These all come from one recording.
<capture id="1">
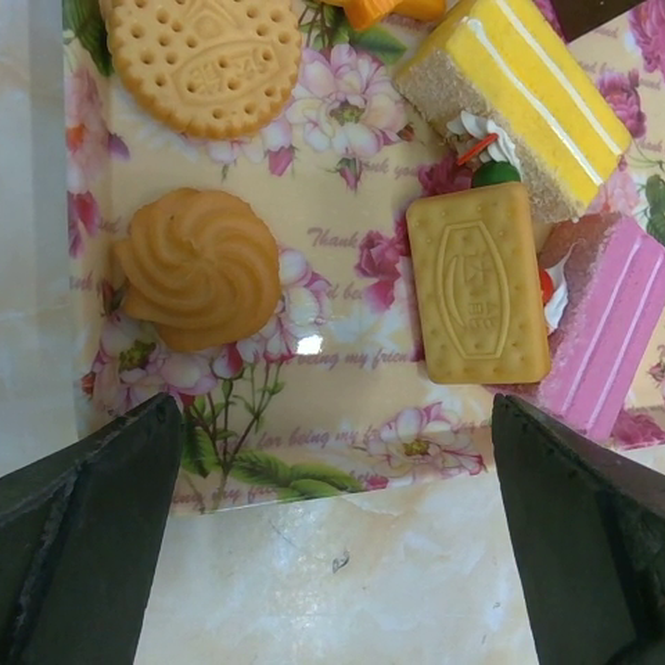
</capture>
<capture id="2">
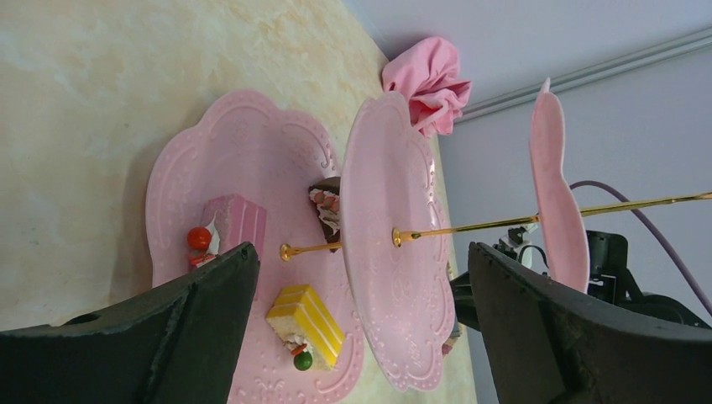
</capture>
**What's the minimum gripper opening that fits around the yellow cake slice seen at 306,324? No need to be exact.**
That'd be about 4 centimeters.

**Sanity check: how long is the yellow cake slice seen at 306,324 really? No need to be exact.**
It comes to about 7 centimeters.

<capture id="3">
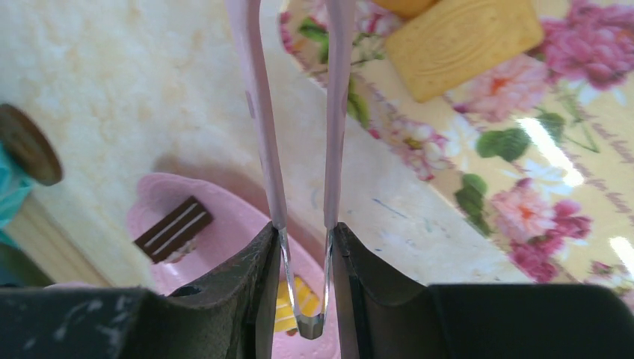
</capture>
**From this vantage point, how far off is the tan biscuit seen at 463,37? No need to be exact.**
Roughly 14 centimeters from the viewpoint.

